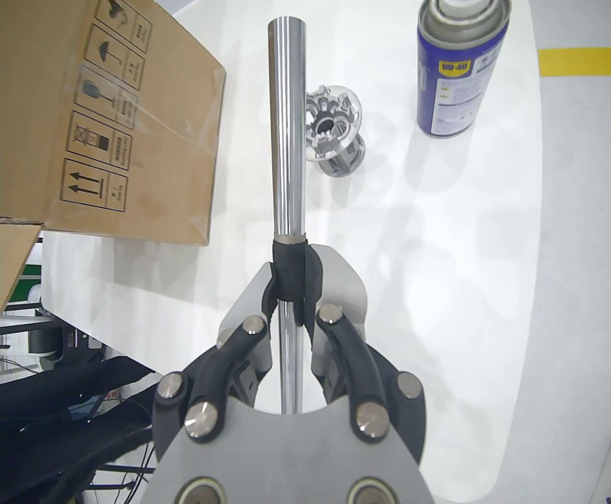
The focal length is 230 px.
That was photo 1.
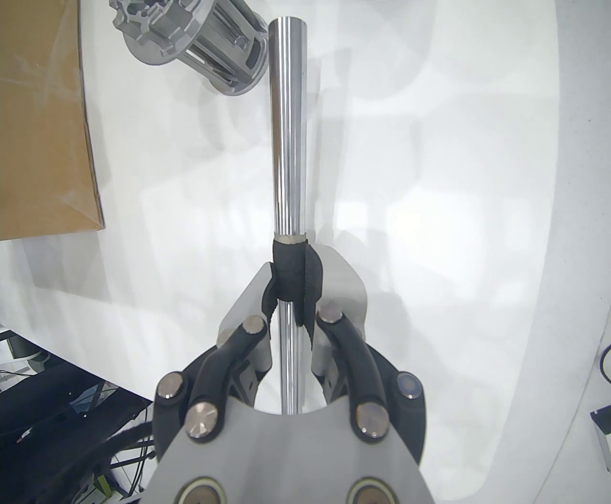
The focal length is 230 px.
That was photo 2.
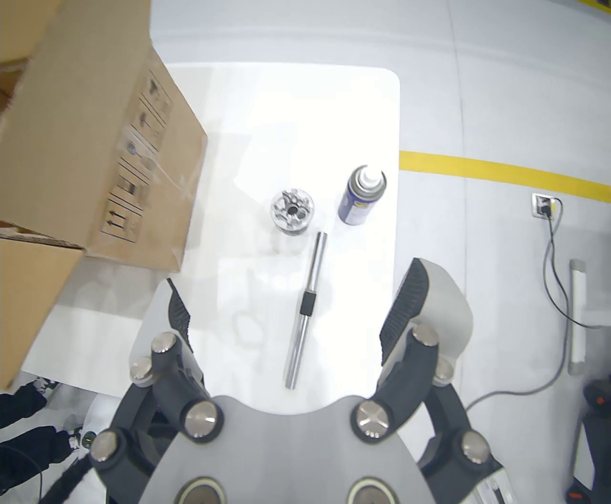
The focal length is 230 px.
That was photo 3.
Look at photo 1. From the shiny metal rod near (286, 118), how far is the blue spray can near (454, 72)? Estimated: 10.3 cm.
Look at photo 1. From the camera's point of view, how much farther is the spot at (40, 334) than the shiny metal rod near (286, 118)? By about 104.4 cm.
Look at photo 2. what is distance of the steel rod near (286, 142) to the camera The depth is 9.4 cm.
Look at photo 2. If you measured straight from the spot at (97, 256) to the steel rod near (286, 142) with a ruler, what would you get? I'd say 25.8 cm.
